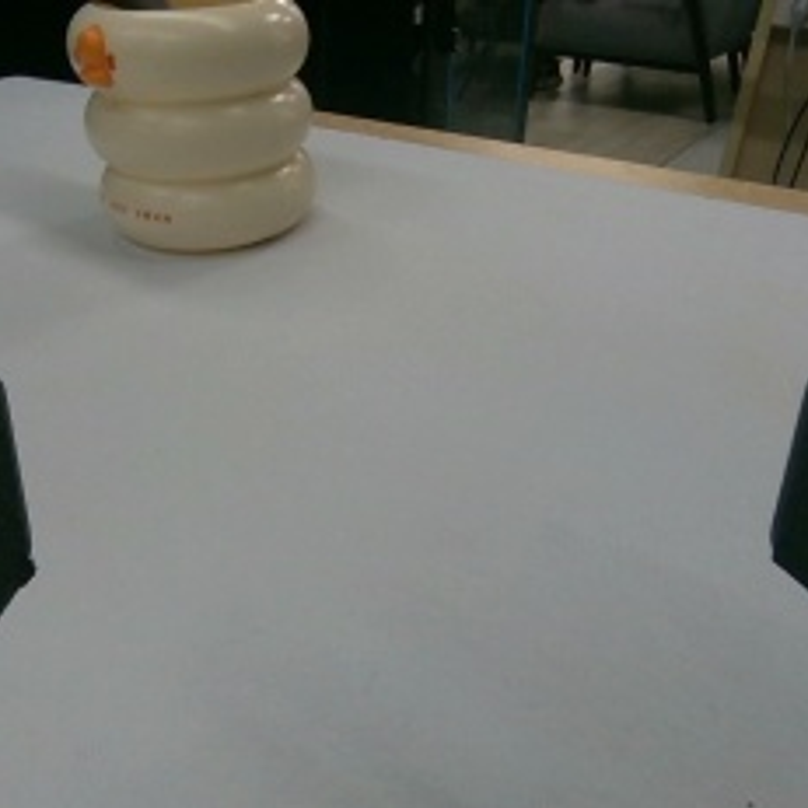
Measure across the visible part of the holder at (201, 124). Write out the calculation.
Actual size ≈ 9.5 cm
Edges: (85, 125), (306, 125)
Size in the image = 306 − 85 = 221 px
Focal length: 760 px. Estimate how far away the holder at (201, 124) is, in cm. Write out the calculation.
Depth = focal length × actual size ÷ size in the image = 760 × 9.5 ÷ 221 = 32.7 cm
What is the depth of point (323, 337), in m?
0.282
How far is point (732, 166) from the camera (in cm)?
141.8
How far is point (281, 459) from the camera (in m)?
0.223
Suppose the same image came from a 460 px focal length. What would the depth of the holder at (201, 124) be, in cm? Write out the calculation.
Depth = focal length × actual size ÷ size in the image = 460 × 9.5 ÷ 221 = 19.8 cm
